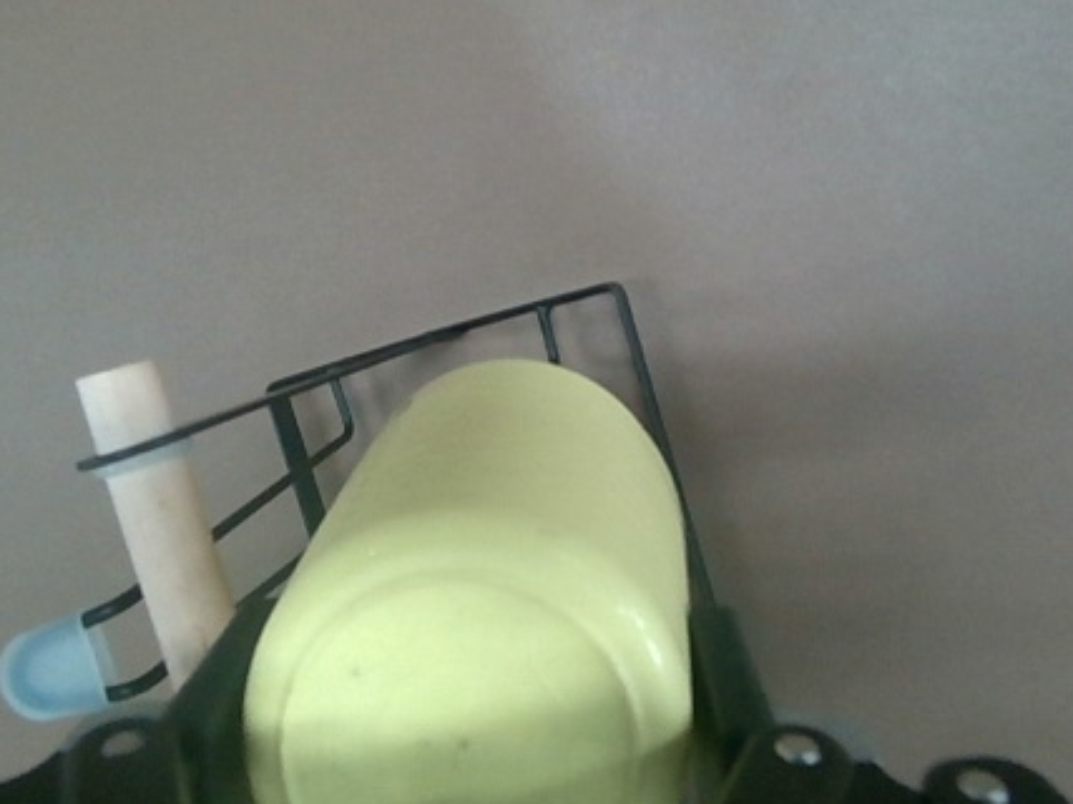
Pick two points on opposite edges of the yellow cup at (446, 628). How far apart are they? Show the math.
Real size ~ 5.2 cm
Edge pixels: (267, 628), (684, 628)
Size in the image = 684 - 267 = 417 px
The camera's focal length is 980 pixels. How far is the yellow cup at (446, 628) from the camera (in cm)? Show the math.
Depth = focal length * real size / size in the image = 980 * 5.2 / 417 = 12.2 cm
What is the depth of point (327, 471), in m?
0.352
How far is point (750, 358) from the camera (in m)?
0.316
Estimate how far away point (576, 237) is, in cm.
32.5
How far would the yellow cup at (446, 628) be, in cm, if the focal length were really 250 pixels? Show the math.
Depth = focal length * real size / size in the image = 250 * 5.2 / 417 = 3.1 cm
